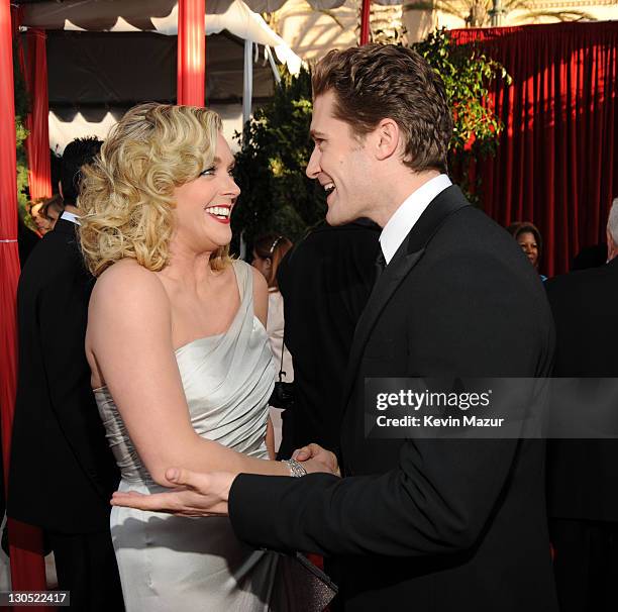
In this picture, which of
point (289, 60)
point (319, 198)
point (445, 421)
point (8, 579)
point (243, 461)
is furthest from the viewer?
point (289, 60)

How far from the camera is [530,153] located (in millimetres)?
8859

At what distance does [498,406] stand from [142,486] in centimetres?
105

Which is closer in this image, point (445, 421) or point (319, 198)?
point (445, 421)

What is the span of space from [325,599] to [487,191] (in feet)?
24.9

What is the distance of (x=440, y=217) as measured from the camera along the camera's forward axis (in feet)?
4.13

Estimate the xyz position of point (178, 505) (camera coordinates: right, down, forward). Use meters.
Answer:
(-0.20, 0.31, 1.23)

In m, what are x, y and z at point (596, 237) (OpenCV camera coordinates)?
(3.14, -0.74, 8.70)

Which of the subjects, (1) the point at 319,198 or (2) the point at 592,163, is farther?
(2) the point at 592,163

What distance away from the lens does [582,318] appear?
247 centimetres

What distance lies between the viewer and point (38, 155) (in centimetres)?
766

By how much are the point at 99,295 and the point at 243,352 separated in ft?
1.50

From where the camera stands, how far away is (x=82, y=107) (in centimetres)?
873

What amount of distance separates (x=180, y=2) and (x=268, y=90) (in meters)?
5.45

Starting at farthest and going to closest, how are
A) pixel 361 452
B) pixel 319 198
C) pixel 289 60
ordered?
pixel 289 60, pixel 319 198, pixel 361 452

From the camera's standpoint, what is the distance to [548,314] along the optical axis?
3.78ft

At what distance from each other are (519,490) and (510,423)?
16 centimetres

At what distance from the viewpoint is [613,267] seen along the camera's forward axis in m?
2.50

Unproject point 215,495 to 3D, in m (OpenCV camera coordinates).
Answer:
(-0.14, 0.29, 1.23)

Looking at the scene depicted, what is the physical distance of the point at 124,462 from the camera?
6.16 feet

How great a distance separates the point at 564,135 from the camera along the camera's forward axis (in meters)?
8.76

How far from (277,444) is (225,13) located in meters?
4.19

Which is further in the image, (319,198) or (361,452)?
(319,198)
